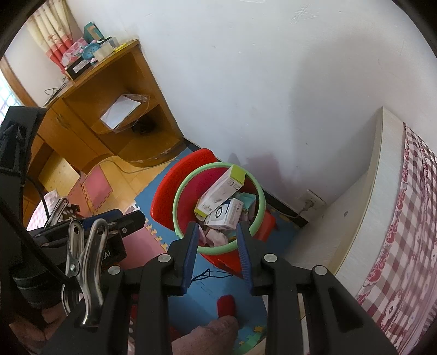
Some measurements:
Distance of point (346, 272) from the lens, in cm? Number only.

8.7

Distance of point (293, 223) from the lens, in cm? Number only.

79.8

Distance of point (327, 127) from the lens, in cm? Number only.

29.0

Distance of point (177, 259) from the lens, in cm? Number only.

7.7

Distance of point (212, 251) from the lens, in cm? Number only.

34.6

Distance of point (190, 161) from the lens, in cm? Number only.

50.2

